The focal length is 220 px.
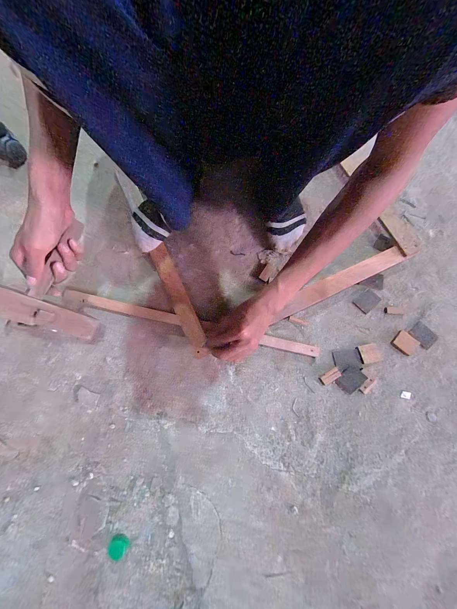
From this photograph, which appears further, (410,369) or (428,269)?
(428,269)

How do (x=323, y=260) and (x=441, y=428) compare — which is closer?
(x=323, y=260)

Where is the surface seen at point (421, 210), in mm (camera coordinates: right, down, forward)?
(450, -220, 521)

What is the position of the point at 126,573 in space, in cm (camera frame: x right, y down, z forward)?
(-17.0, 45.0, 37.4)

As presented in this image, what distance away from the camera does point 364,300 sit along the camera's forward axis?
0.47 meters

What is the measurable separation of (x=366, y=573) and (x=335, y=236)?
1.756 feet

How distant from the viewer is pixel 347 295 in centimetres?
47.2

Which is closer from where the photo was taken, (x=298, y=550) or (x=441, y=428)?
(x=298, y=550)

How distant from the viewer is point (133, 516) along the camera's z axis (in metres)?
0.39

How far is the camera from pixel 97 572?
378 mm

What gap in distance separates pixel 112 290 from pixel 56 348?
6.10 inches

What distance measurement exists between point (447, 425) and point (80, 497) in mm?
678

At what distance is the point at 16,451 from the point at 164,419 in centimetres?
28.6

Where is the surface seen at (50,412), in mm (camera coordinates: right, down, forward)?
(-336, 203, 422)

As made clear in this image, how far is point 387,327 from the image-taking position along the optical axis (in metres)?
0.45

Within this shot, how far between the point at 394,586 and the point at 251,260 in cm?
60.2

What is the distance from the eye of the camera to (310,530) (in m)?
0.37

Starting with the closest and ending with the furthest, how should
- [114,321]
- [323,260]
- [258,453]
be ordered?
1. [323,260]
2. [258,453]
3. [114,321]

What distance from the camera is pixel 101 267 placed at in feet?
1.61

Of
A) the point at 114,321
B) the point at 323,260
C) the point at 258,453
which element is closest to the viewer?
the point at 323,260

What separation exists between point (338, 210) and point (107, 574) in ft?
2.30

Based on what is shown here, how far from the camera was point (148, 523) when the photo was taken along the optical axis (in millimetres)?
387

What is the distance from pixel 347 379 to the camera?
16.79 inches
